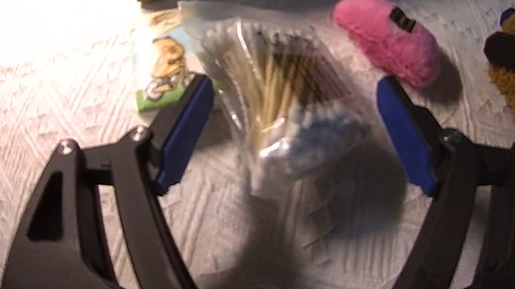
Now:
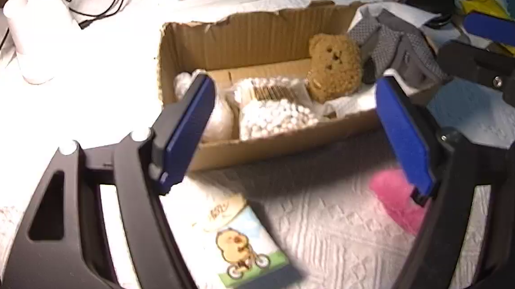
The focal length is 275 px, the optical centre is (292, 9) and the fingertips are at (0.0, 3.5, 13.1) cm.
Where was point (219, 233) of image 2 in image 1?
[155, 40]
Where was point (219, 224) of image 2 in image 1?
[158, 30]
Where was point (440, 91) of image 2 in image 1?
out of view
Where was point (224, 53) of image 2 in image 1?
out of view
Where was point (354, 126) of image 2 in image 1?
out of view
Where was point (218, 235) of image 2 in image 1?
[153, 42]
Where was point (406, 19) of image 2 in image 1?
out of view
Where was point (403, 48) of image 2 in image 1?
out of view
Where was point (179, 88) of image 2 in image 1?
out of view
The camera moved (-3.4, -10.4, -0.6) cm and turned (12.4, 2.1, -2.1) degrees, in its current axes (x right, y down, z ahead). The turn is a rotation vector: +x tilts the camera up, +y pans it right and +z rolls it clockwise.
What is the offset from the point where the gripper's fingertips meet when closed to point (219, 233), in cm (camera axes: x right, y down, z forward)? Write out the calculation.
Match in image 1: (155, 40)
Lens distortion: too large to triangulate
Depth: about 13.1 cm
Right of the camera: about -4.8 cm
Down from the camera: about 14.7 cm
From the fingertips = (right, down, depth) - fingertips = (-4.8, 14.7, 13.1) - (0.0, 3.5, 13.1) = (-4.8, 11.2, 0.0) cm
If I closed now, would that point be between the fingertips? no
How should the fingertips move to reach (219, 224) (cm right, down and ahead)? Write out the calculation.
Match in image 1: (158, 30)
Lens distortion: too large to triangulate
Depth: about 13.7 cm
Right of the camera: about -4.9 cm
Down from the camera: about 14.3 cm
From the fingertips = (right, down, depth) - fingertips = (-4.9, 14.3, 13.7) - (0.0, 3.5, 13.1) = (-4.9, 10.8, 0.6) cm
If I closed now, would that point be between the fingertips? no
